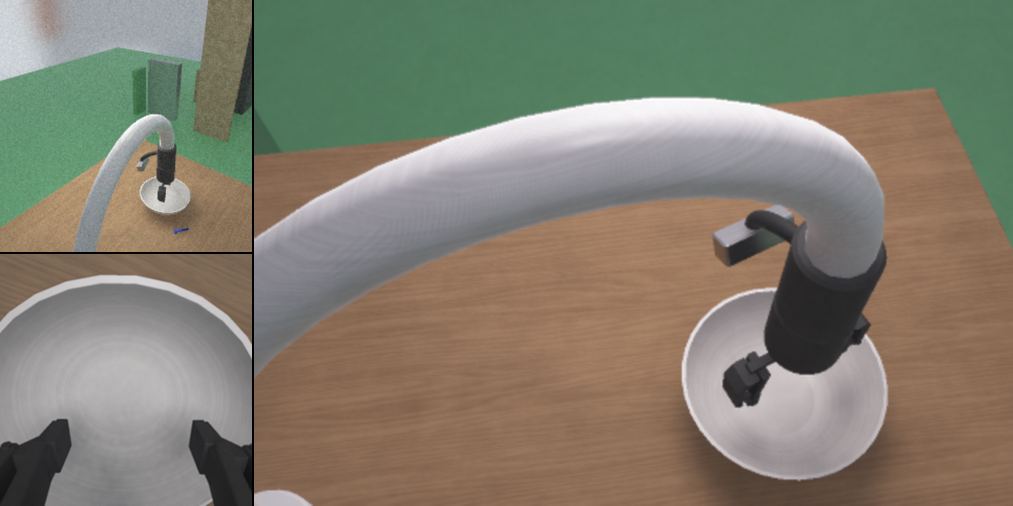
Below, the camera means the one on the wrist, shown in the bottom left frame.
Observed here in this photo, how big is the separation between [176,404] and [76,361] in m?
0.089

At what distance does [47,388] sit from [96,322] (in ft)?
0.213

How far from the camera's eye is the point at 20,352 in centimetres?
11.4

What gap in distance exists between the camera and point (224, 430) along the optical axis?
0.449 feet

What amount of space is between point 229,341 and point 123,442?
0.401 ft

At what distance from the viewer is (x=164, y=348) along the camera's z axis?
0.134 m

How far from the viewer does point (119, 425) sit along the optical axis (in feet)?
0.551

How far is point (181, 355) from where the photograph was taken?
13.3 centimetres

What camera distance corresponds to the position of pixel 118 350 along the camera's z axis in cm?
14.1

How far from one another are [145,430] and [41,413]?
0.290 feet

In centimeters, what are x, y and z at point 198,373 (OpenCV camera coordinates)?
(5.2, -0.5, 13.6)

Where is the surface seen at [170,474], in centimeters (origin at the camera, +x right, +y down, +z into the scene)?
(3.8, 8.2, 16.1)

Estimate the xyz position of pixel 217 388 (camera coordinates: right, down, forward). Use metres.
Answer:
(0.064, 0.006, 0.131)

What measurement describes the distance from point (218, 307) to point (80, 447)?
0.521 ft

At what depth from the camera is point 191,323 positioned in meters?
0.106

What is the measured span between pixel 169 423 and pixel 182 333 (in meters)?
0.082

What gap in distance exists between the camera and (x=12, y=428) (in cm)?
13.6

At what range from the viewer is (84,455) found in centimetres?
17.0
